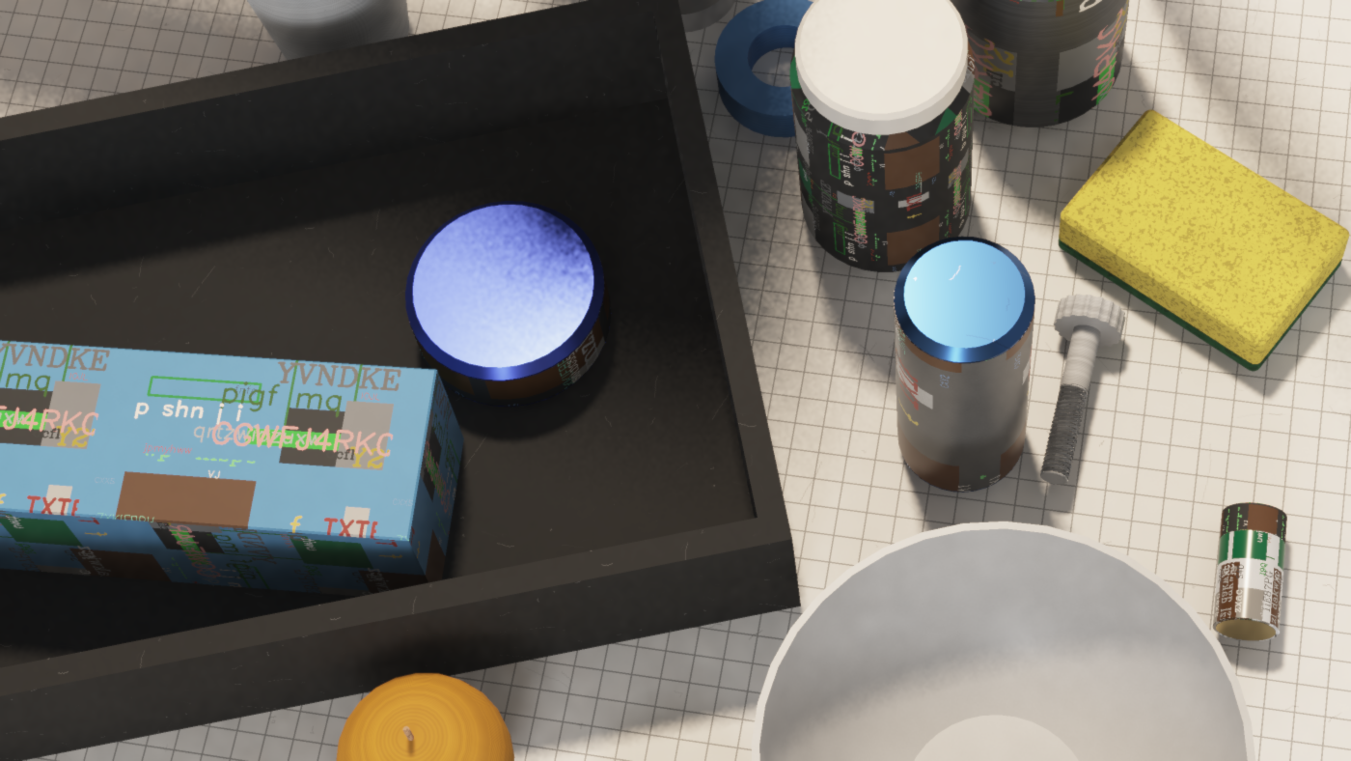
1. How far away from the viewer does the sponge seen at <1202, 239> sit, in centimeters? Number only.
113.0
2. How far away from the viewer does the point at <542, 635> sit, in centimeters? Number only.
108.5
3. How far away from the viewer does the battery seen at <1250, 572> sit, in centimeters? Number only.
106.9
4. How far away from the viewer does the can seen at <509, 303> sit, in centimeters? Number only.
113.4
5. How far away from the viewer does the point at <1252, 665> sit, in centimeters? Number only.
107.9
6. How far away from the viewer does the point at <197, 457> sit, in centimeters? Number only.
107.7
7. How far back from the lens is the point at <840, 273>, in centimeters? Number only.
116.9
